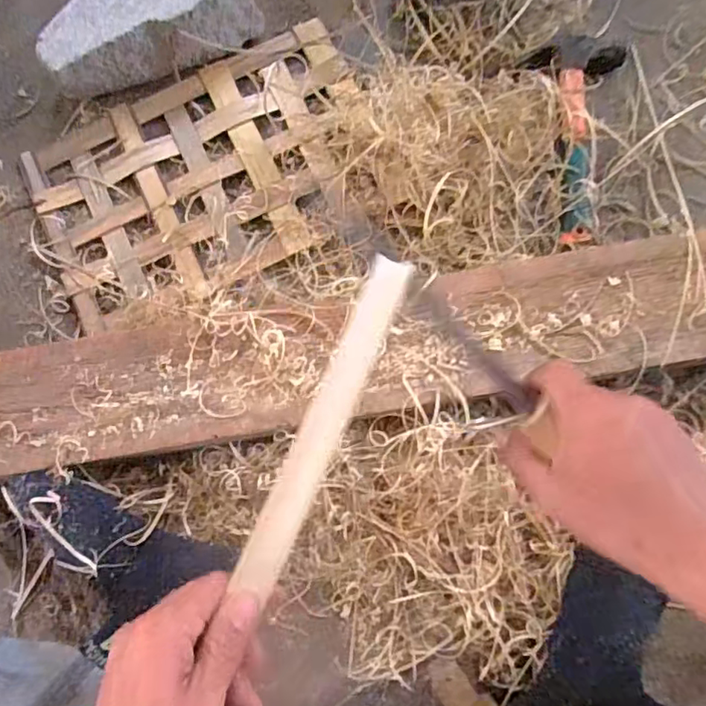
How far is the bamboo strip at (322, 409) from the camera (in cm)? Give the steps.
Endpoints: (398, 261), (248, 594)
Real size ~ 20.1 cm
Size in the image = sqrt((398 - 248)**2 + (594 - 261)**2) = 365 px
Focal length ~ 560 px
Distance = focal length * real size / size in the image = 560 * 20.1 / 365 = 30.8 cm
